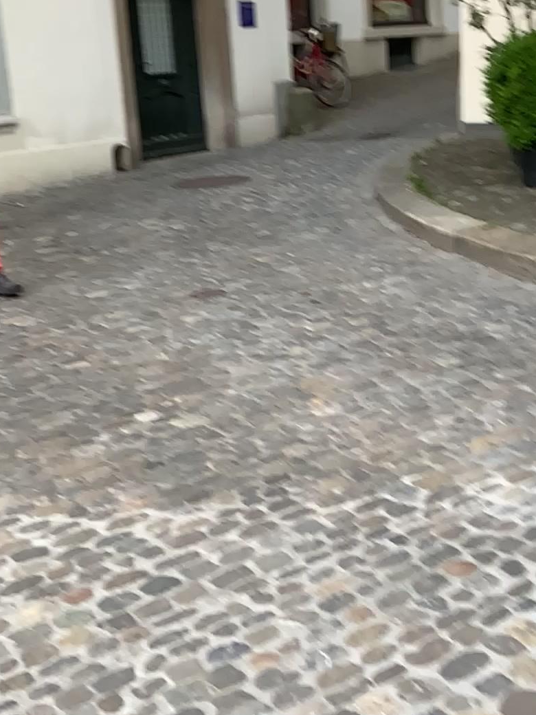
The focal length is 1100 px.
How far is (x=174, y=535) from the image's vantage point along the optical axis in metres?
3.25

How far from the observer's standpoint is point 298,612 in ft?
9.12

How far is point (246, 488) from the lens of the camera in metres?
3.51

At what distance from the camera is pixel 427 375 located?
4383 millimetres

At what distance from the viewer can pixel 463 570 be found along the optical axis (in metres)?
2.88

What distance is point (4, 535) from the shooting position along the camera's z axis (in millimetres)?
3349

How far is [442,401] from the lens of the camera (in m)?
4.09

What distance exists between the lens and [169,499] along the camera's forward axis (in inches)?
137
